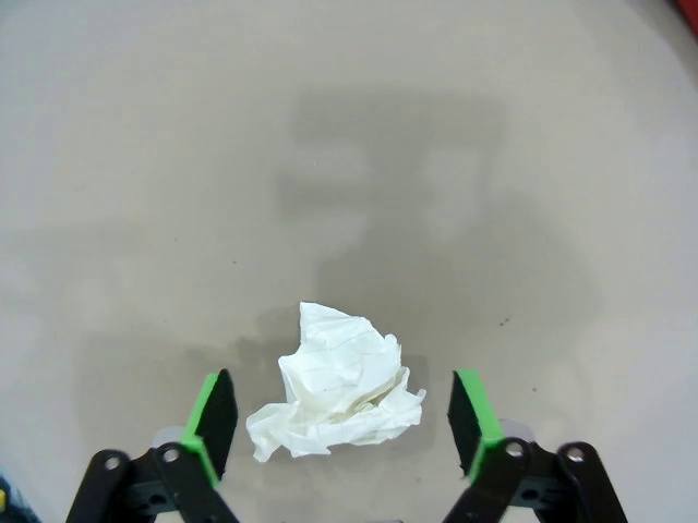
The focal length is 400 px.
Between the crumpled paper at (x=337, y=394) and the desk at (x=163, y=162), the greater distance from the camera belongs to the desk.
Point (x=406, y=496) appears at a camera distance of 17.1 cm.
The camera is separated from point (x=399, y=317) by 15.4 cm.
Point (x=20, y=362) is at a depth of 17.4 cm.
The distance of the crumpled paper at (x=337, y=394) from the desk at (x=163, y=162) is about 11.4 cm.
